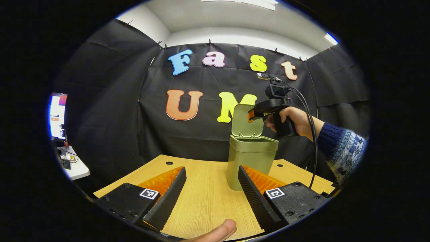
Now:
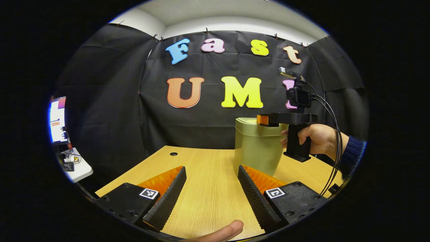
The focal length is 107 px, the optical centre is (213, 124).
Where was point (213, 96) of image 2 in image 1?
[210, 111]
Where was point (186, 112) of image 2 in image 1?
[183, 124]
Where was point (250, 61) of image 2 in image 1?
[248, 77]
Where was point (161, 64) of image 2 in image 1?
[162, 74]
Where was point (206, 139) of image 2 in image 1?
[200, 151]
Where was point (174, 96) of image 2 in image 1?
[172, 108]
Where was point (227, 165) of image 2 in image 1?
[221, 175]
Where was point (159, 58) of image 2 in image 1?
[161, 67]
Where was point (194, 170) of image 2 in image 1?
[190, 177]
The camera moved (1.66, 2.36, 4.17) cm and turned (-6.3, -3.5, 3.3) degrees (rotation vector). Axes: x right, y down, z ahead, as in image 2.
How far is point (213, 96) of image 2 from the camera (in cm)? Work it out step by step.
In image 1: (210, 111)
Lens distortion: too large to triangulate
Estimated depth: about 76.0 cm
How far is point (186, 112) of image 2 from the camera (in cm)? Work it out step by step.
In image 1: (183, 124)
Lens distortion: small
With the camera's turn undone = (183, 124) rotated by (6.3, 3.5, -3.3) degrees = (190, 114)
Parallax in x = 190 - 186 = 4 px, too small to triangulate
Estimated depth: about 74.2 cm
